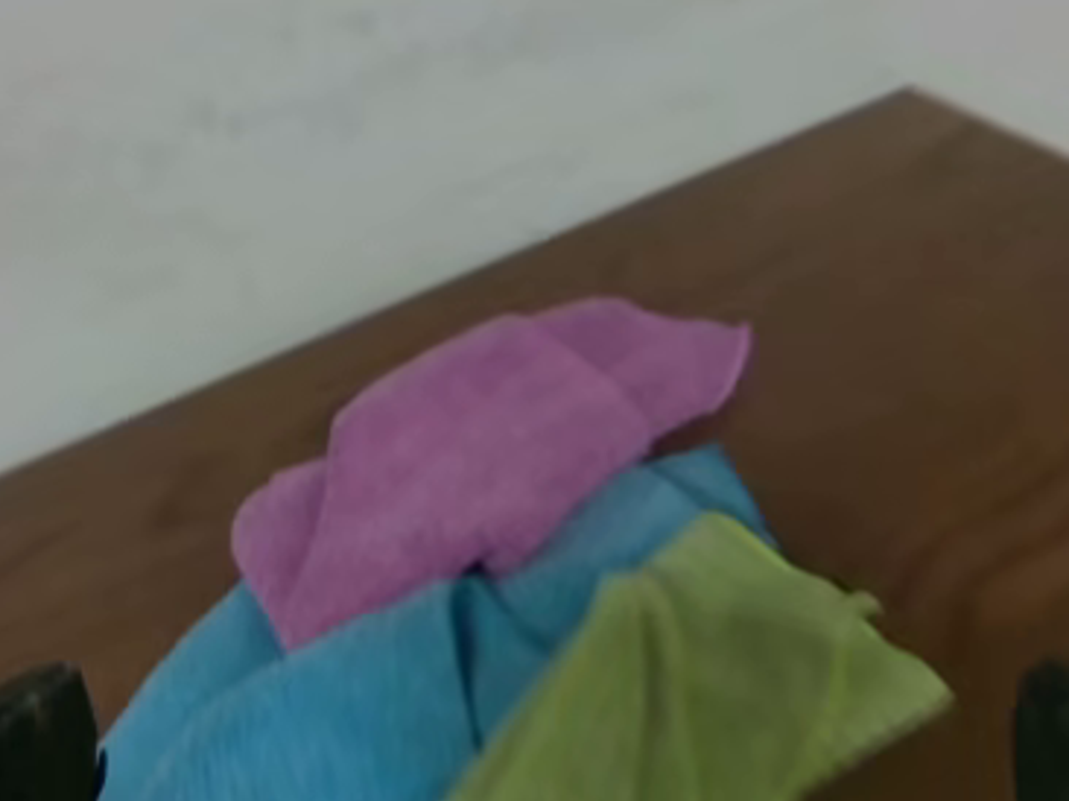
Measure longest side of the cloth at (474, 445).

25.4 centimetres

